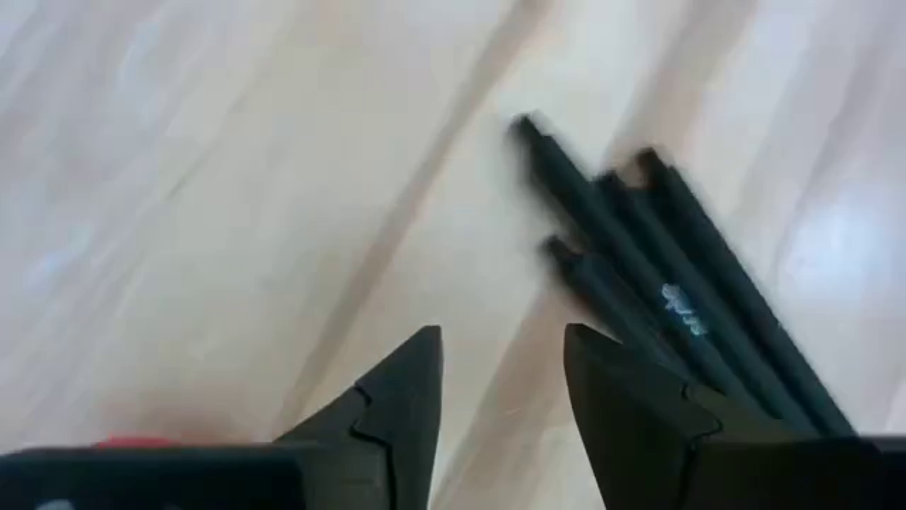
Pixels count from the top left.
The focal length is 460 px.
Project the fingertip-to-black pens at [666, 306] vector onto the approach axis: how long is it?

Around 17 millimeters

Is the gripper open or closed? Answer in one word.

Open

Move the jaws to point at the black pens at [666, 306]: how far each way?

Right: 47 millimeters, then up: 1 millimeter

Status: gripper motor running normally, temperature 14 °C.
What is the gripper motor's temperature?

14 °C

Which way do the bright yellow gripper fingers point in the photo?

They're black, not yellow, and point up

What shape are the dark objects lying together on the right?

Long, thin and straight

